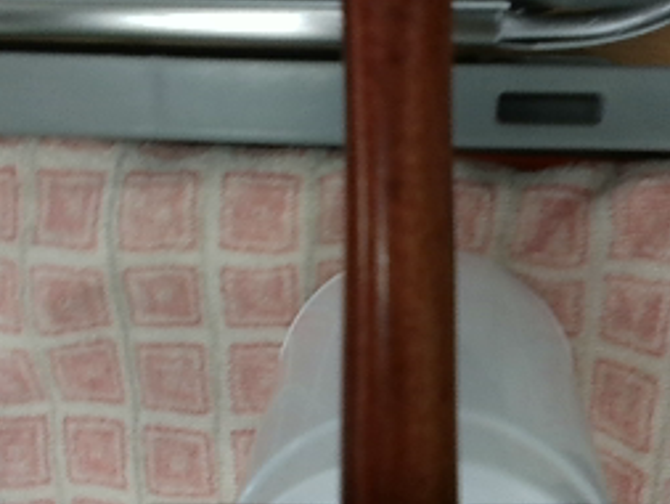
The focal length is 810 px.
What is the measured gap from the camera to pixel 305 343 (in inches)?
6.92

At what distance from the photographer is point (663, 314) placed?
0.175 metres

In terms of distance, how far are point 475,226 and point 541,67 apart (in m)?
0.039

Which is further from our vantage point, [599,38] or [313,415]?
[599,38]

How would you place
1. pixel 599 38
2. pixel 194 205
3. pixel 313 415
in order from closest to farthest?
pixel 313 415
pixel 599 38
pixel 194 205

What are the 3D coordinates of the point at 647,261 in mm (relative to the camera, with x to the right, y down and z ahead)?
(66, 2, 173)

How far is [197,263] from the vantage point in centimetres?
18.9

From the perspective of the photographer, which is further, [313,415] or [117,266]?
[117,266]

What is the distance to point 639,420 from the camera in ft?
0.602

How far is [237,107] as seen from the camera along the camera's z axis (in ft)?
0.528

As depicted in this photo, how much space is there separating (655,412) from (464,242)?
5.6cm

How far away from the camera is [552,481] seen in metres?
0.118

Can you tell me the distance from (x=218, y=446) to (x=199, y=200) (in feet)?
0.213

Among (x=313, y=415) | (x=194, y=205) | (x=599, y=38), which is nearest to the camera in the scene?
(x=313, y=415)

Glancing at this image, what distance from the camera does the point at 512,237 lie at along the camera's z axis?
180 millimetres

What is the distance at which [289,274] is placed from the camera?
0.192 metres

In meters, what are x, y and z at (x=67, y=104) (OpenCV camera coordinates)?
(-0.053, -0.029, 0.162)

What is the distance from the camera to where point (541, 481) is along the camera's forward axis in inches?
4.64

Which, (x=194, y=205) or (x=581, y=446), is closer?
(x=581, y=446)

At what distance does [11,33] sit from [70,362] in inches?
3.28

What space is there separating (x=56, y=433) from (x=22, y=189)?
0.065 metres

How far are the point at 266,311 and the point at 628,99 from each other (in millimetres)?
94

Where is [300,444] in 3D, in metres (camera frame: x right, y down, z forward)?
(-0.005, 0.030, 0.127)
